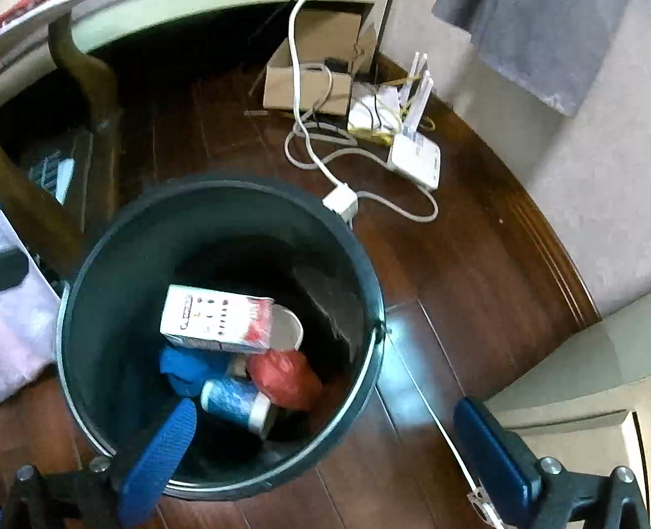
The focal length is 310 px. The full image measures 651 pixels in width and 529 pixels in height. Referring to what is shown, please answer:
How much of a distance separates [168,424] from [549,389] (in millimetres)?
363

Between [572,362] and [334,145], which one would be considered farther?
[334,145]

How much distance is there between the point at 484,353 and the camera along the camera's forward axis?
44.9 cm

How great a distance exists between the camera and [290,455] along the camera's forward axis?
14.7 centimetres

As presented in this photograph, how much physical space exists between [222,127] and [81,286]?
571 mm

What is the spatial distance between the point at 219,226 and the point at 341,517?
39.2 centimetres

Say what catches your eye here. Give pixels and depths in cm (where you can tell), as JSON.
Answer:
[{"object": "dark round bin", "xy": [220, 203], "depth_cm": 26.1}, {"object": "cardboard box", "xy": [316, 69]}, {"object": "router", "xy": [414, 160], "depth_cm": 58.9}, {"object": "white cable", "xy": [321, 162]}, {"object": "red crumpled ball", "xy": [288, 377], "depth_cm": 28.8}, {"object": "wooden floor", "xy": [447, 289], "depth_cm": 49.9}]

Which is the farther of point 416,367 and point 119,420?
point 416,367

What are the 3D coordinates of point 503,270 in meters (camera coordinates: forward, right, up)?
(0.535, 0.345, -0.002)

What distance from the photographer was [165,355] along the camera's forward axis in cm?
30.5

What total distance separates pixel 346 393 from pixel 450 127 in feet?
2.362

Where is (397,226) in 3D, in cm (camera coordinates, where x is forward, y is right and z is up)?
(54.9, 12.8, 7.1)

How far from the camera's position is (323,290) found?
0.296 meters

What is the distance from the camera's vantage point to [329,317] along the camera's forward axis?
1.012 ft

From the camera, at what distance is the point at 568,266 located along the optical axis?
483 millimetres

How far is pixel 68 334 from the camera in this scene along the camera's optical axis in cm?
16.8

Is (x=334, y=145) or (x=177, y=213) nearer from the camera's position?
(x=177, y=213)

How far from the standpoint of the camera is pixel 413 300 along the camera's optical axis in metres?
0.481
